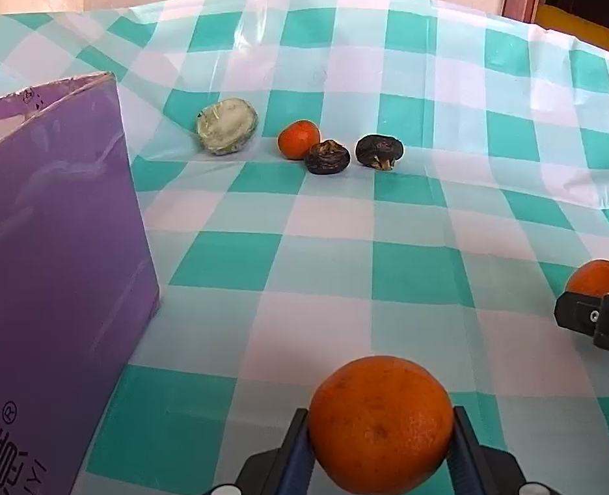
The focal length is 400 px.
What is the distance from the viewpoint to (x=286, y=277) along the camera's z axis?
22.3 centimetres

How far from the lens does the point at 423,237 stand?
0.841 feet

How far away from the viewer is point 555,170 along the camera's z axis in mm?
351

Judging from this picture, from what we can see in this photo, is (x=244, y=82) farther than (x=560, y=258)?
Yes

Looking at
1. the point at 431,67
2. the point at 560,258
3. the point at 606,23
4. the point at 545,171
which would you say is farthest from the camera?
the point at 606,23

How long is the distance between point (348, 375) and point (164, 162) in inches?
12.54

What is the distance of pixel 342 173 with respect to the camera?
0.34m

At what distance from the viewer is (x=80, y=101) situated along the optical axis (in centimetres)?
12.0

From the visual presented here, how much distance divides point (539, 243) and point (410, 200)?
0.339 feet

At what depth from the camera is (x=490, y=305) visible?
0.661 feet

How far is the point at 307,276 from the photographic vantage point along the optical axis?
223mm

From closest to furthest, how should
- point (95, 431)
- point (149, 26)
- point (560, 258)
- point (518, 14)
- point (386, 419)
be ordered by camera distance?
point (386, 419) → point (95, 431) → point (560, 258) → point (149, 26) → point (518, 14)

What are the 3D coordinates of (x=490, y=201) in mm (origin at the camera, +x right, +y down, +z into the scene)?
(151, -42, 306)

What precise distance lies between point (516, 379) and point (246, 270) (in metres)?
0.15

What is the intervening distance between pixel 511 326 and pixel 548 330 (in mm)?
23

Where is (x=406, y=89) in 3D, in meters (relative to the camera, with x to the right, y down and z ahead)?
(0.097, -0.168, 0.387)

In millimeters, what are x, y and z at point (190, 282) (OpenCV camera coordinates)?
(-64, 18, 220)

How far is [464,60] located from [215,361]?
0.40m

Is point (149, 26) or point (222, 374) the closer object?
point (222, 374)

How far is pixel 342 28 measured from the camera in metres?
0.40

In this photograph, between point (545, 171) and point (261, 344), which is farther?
point (545, 171)

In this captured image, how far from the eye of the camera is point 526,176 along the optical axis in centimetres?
35.1

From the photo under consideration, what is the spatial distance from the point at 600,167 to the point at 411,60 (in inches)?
9.14
